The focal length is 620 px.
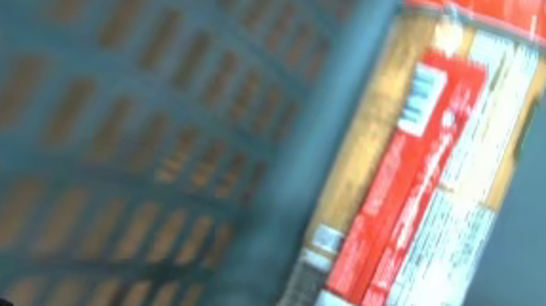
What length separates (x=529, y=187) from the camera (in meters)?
0.30

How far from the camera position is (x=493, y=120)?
0.913 feet

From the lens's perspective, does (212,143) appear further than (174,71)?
Yes

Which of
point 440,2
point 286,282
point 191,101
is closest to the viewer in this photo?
point 191,101

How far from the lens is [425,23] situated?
0.30m

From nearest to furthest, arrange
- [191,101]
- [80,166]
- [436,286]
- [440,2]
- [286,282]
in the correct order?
[80,166] < [191,101] < [436,286] < [440,2] < [286,282]

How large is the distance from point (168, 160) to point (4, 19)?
0.331 ft

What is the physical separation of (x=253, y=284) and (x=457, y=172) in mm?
126

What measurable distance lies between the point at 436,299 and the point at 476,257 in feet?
0.09

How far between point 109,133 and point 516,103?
181mm

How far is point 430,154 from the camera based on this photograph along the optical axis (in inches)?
11.07

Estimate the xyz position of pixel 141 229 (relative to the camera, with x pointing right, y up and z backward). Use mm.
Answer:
(-54, -31, -266)

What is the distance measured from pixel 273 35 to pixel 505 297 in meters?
0.17

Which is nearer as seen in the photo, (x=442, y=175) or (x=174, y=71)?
(x=174, y=71)

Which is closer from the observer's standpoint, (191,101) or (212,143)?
(191,101)

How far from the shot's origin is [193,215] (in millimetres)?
293

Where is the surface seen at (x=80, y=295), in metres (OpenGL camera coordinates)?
(-0.074, -0.055, -0.253)

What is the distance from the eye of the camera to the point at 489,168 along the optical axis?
27.8cm

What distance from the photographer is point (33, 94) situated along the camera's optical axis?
19.0cm

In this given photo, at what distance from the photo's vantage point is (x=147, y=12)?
21.1 centimetres

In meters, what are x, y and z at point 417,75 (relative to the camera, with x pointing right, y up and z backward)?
(0.070, 0.038, -0.292)

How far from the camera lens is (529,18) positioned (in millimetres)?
287

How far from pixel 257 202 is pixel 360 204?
0.06 m
